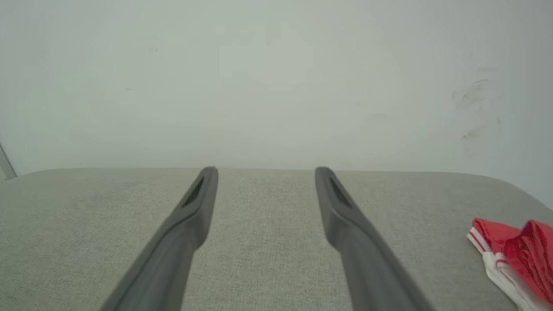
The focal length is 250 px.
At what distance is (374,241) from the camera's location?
77 mm

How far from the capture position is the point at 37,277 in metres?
0.26

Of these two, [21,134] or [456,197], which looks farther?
[21,134]

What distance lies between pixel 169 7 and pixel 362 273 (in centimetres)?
68.5

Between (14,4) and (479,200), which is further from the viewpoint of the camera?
(14,4)

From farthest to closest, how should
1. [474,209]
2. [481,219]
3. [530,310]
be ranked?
[474,209] → [481,219] → [530,310]

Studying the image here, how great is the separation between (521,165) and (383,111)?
0.36m

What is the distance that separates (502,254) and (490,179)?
265 millimetres

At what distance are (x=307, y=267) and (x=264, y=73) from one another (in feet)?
1.52

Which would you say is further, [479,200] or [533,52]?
[533,52]

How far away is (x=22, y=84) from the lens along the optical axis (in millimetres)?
695

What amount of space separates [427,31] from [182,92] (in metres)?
0.58

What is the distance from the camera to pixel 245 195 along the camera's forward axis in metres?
0.40

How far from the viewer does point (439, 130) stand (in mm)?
594

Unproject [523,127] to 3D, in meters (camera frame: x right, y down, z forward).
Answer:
(0.564, -0.065, 0.565)

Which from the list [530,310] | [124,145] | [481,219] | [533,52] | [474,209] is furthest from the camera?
[124,145]

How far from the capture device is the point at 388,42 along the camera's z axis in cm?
54.0

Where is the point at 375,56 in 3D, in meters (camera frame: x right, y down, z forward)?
(0.217, -0.220, 0.553)

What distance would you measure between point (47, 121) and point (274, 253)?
897 mm

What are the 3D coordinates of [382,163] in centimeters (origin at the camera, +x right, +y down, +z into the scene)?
(27.1, 2.1, 64.1)

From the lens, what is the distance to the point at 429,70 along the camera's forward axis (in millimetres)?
549

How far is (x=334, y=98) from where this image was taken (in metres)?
0.60

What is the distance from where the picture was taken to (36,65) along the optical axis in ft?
2.18
